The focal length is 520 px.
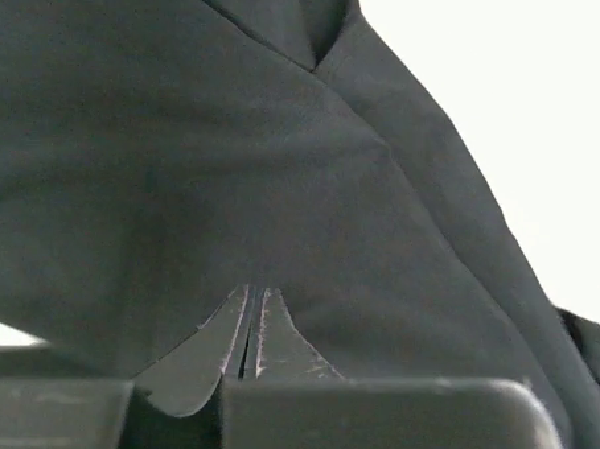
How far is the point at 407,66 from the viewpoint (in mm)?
208

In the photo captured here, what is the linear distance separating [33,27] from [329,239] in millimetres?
140

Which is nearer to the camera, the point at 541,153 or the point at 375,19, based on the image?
the point at 375,19

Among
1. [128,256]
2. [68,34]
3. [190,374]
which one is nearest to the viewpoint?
[190,374]

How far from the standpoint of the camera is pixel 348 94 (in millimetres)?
211

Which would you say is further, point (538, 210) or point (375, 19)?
point (538, 210)

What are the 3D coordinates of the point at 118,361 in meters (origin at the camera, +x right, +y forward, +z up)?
(-0.081, 0.225, -0.061)

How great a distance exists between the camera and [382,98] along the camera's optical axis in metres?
0.21

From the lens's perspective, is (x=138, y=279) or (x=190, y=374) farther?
(x=138, y=279)

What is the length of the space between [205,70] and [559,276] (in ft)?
0.67

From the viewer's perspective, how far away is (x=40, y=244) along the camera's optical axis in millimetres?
209

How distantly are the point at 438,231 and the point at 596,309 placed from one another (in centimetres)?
12.2

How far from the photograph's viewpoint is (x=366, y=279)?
232 millimetres

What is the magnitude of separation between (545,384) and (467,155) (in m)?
0.12

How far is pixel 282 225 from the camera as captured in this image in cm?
22.1

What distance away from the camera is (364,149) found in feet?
0.71

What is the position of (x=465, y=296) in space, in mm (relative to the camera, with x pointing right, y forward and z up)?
(76, 241, -33)

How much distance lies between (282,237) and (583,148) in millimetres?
140

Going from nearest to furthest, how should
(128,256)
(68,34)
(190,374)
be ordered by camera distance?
(190,374), (68,34), (128,256)

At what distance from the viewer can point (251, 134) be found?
205 millimetres

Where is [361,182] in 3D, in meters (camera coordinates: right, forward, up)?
(0.026, 0.221, 0.017)

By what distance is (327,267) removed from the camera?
0.750 ft
